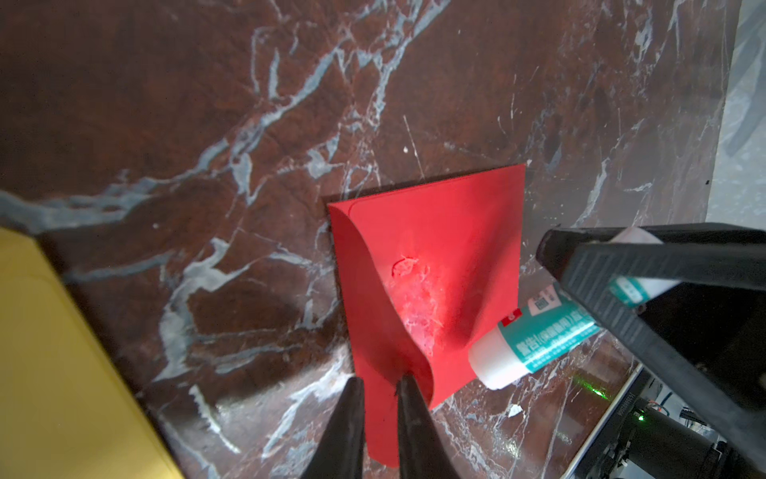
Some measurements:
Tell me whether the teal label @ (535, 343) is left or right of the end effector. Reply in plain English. Relative to the gripper, the teal label @ (535, 343) is on the right.
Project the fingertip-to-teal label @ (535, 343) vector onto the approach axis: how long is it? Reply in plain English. The forward offset of the teal label @ (535, 343) from the gripper's fingertips along the tool axis is 1.8 cm.
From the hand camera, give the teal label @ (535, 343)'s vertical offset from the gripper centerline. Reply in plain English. Aligning the fingers with the teal label @ (535, 343), as seen in the wrist camera, takes a vertical move of 0.2 cm up.
